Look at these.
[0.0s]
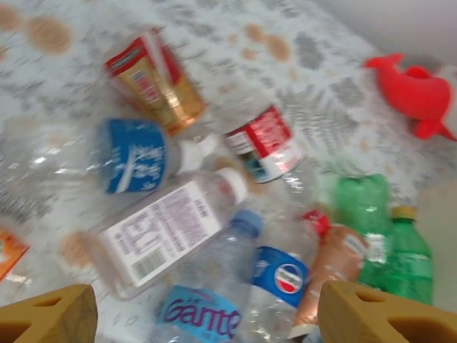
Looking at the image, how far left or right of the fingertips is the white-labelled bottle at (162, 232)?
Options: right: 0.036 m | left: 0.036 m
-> left: 0.036 m
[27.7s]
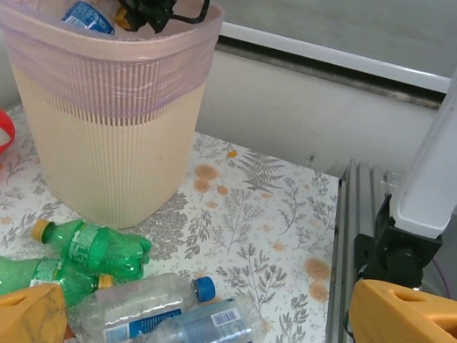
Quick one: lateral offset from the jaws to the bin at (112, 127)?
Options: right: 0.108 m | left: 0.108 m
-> left: 0.108 m
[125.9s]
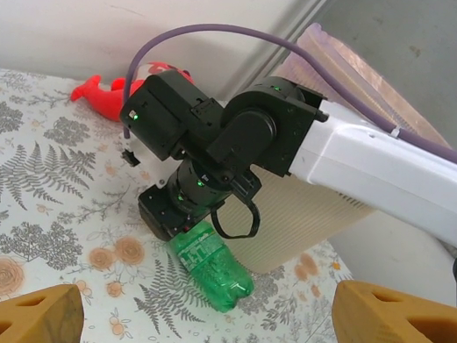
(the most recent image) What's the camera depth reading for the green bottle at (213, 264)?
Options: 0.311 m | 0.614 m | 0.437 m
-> 0.437 m
